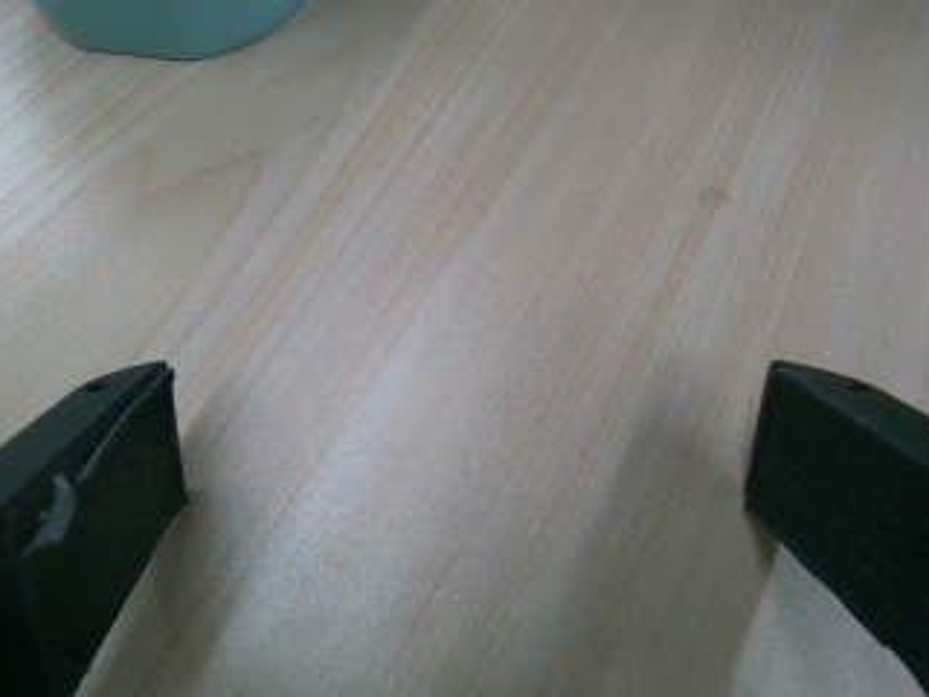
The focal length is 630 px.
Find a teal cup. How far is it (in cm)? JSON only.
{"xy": [129, 33], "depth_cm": 14.2}
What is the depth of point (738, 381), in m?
0.108
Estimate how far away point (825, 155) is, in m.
0.133
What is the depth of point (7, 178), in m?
0.129
